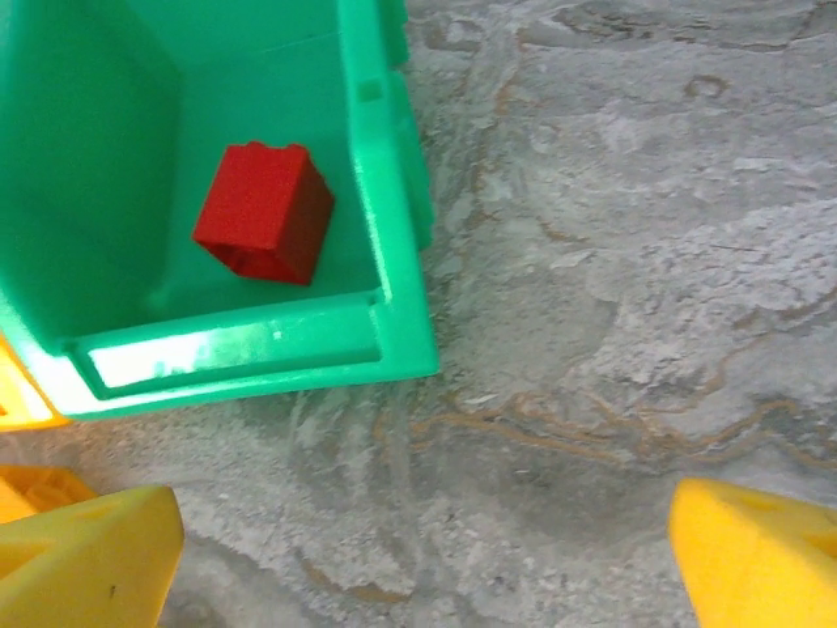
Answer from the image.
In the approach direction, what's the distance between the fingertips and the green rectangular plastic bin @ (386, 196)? 50 mm
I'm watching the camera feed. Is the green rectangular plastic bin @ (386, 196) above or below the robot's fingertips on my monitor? above
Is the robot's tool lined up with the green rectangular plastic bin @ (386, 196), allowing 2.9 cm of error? nope
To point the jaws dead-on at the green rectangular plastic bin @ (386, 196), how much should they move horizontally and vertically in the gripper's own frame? 9 mm left; 46 mm up
